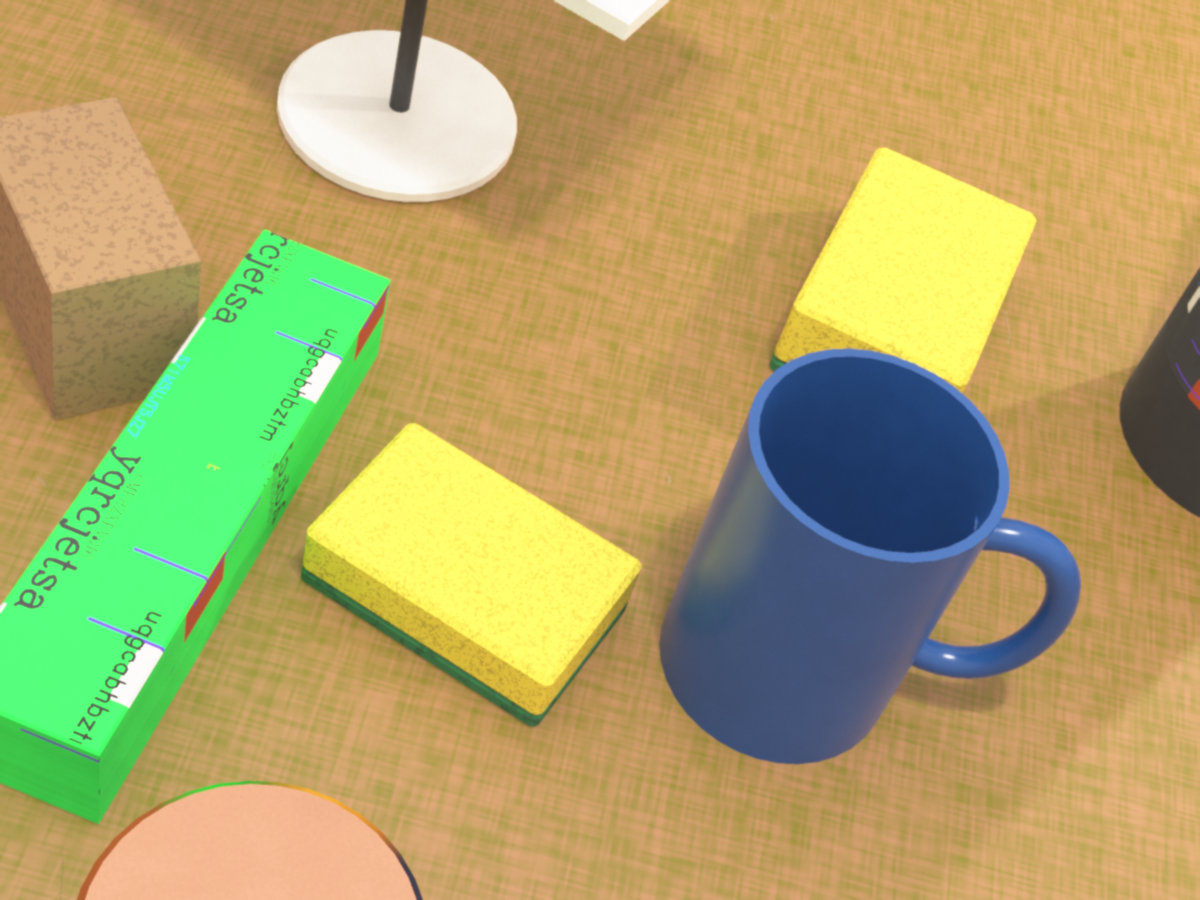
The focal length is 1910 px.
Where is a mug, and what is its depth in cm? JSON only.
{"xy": [825, 606], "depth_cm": 52.0}
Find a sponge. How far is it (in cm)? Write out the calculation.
Pixel: (910, 271)
Endpoints: (820, 255), (990, 327)
Apparent span = sqrt((990 - 820)^2 + (327 - 255)^2) = 185 px
Physical span ≈ 6.5 cm
Depth = focal length * physical span / apparent span = 1910 * 6.5 / 185 = 67.1 cm
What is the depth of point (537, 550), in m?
0.581
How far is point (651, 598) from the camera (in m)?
0.611
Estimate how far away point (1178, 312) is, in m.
0.672
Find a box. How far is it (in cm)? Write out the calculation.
Pixel: (177, 520)
Endpoints: (95, 472), (252, 565)
Apparent span = sqrt((252 - 95)^2 + (565 - 472)^2) = 182 px
Physical span ≈ 5.6 cm
Depth = focal length * physical span / apparent span = 1910 * 5.6 / 182 = 58.8 cm
